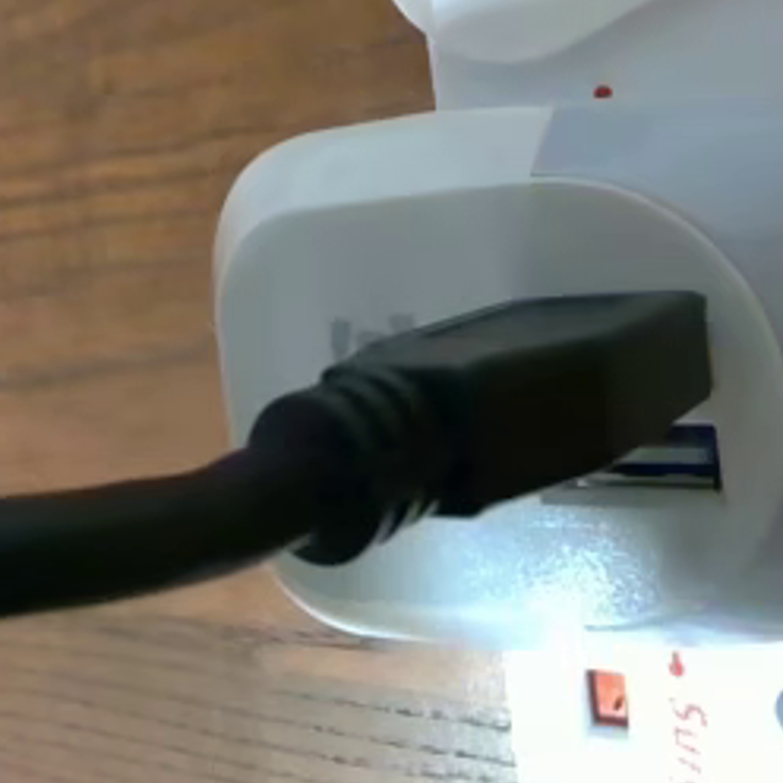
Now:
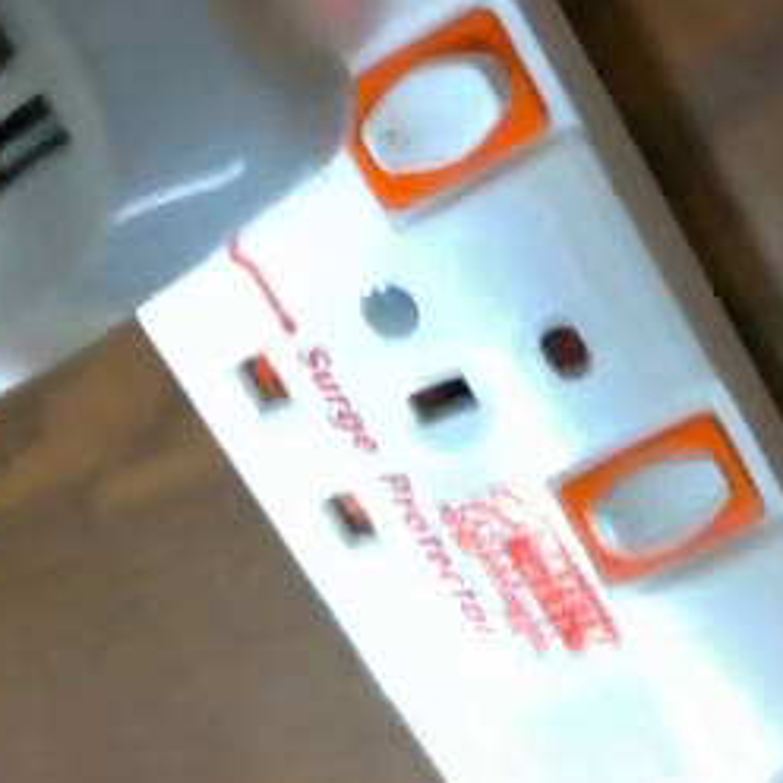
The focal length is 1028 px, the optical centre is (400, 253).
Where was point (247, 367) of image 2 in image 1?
[592, 677]
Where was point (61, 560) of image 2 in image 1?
[205, 706]
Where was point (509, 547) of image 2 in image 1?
out of view
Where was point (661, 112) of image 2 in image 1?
out of view
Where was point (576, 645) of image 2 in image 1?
out of view
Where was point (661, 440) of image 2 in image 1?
out of view
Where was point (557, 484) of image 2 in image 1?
out of view
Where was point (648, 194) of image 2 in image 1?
out of view
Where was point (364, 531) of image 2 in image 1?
out of view
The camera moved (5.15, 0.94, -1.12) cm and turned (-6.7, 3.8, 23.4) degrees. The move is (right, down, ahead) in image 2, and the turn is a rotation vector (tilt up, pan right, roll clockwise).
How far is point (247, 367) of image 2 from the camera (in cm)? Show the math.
Match in image 1: (592, 677)
Lens distortion: small
With the camera's turn undone = (592, 677) rotated by (6.7, -3.8, -23.4) degrees = (640, 450)
Shift in x = 640 - 247 = 393 px
Pixels from centre = 640 - 400 = 240 px
Depth = (focal length × move right - pixels from centre × move ahead) / shift = (1028 × 5.15 - 240 × (-1.12)) / 393 = (5294.2 - (-268.8)) / 393 = 5563 / 393 = 14.2 cm
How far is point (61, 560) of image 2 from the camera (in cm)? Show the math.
Match in image 1: (205, 706)
Lens distortion: small
With the camera's turn undone = (205, 706) rotated by (6.7, -3.8, -23.4) degrees = (312, 626)
Shift in x = 312 - 61 = 251 px
Pixels from centre = 312 - 400 = -88 px
Depth = (focal length × move right - pixels from centre × move ahead) / shift = (1028 × 5.15 - (-88) × (-1.12)) / 251 = (5294.2 - 98.56) / 251 = 5195.64 / 251 = 20.7 cm
